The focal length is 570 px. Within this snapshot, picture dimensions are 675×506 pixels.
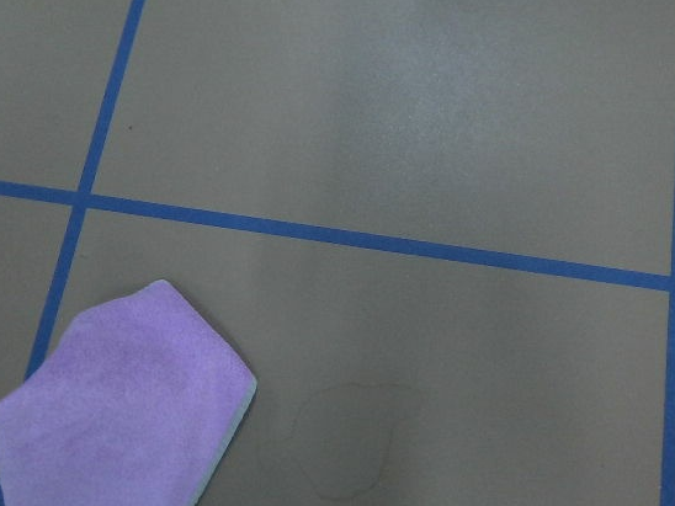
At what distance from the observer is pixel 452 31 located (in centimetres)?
40.2

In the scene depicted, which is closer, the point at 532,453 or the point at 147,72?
the point at 532,453

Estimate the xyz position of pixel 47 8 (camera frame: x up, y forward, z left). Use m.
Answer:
(0.182, 0.430, 0.215)

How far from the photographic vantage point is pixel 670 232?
0.361m

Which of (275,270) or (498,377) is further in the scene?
(275,270)

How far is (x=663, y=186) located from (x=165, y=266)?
0.333 meters

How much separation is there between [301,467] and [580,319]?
197mm

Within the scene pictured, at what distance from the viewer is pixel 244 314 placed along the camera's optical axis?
37.1cm

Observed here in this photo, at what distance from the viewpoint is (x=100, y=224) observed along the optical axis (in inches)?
15.41

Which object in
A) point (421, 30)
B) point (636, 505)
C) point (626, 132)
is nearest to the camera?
point (636, 505)

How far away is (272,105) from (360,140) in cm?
6.7

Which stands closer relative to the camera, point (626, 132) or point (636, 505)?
point (636, 505)

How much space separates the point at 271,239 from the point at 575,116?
0.223 m

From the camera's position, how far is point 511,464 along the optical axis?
340 millimetres

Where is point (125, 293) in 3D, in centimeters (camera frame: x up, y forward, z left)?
(-2.7, 38.0, 13.9)

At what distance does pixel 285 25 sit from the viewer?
0.413 meters

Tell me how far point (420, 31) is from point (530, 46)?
7.8 centimetres

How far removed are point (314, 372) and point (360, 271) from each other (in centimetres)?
7.1

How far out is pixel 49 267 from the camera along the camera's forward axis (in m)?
0.388

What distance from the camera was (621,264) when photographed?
1.178 ft

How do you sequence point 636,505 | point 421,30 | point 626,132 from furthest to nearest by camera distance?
1. point 421,30
2. point 626,132
3. point 636,505

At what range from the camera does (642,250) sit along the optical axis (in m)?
0.360

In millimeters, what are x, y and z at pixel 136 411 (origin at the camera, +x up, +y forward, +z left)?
(-85, 310, 107)
